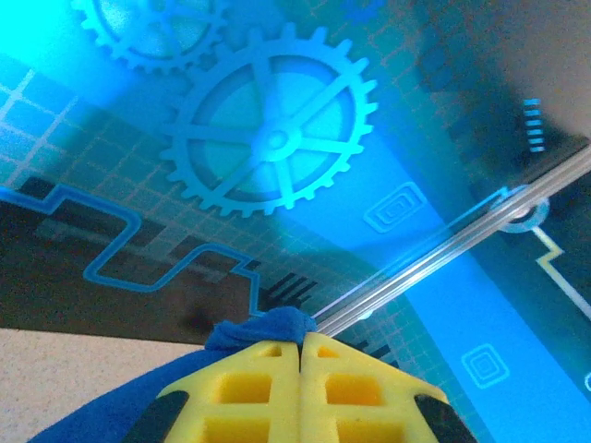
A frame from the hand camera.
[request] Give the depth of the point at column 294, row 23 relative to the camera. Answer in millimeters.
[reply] 360
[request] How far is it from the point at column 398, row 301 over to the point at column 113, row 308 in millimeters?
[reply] 664
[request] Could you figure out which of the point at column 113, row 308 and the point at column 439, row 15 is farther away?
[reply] point at column 113, row 308
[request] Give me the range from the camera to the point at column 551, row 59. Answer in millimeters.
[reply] 539
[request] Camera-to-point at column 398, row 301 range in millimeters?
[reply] 929
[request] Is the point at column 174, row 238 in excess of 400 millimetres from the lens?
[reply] Yes.
